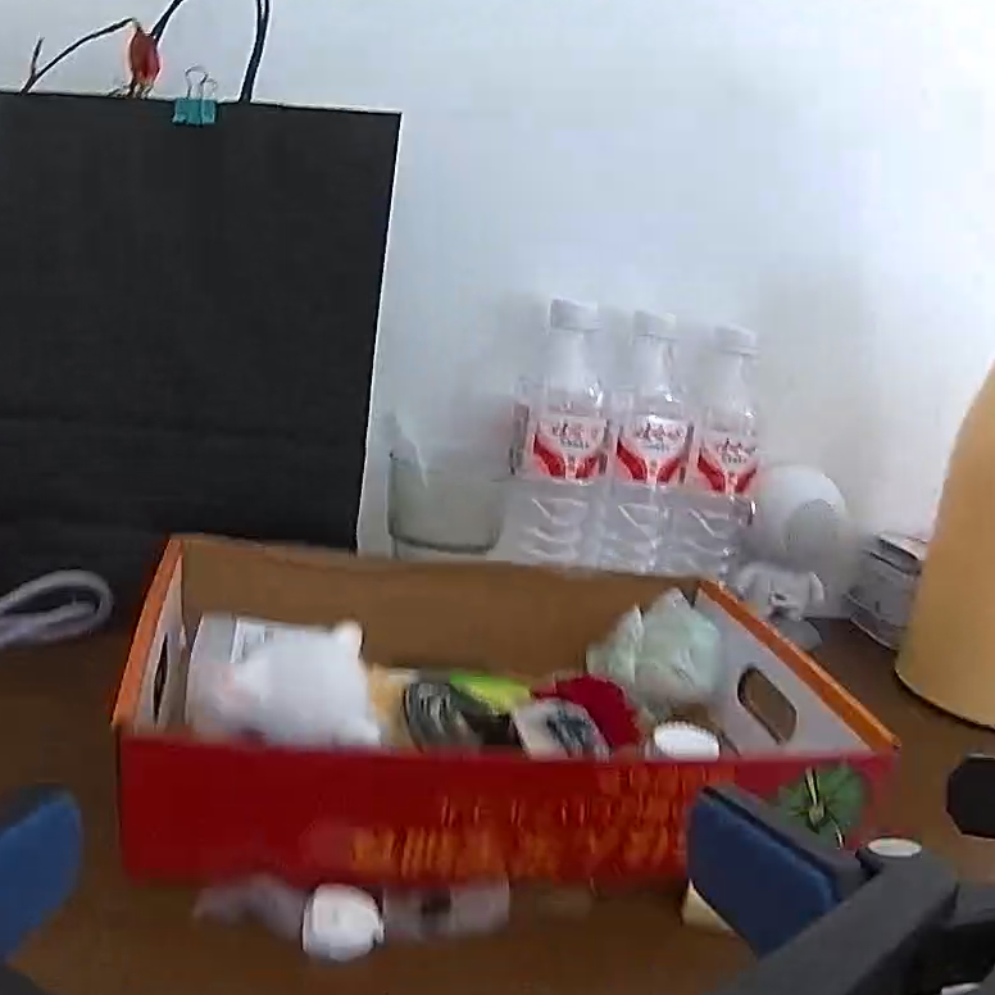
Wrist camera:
### Would the black paper bag at x=171, y=298 take up more room on the table than the white plush toy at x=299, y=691?
yes

### Hit the cardboard box at x=199, y=807 from its right side, as seen in the image: would it move toward the picture's middle?
no

### Suppose the image is cut down the middle and the two halves trade places. Would the white plush toy then sit in the left-hand half?
no

### When the white plush toy is dragged toward the photo's centre, which side of it trails, left or right?
left

### Reading the photo left to right like a line of English text, do you come to the cardboard box at x=199, y=807 before or after the photo's centre?
before

### If the arm's fingers were set just wide enough for the white plush toy, would they be too narrow for the black paper bag at x=171, y=298?
yes

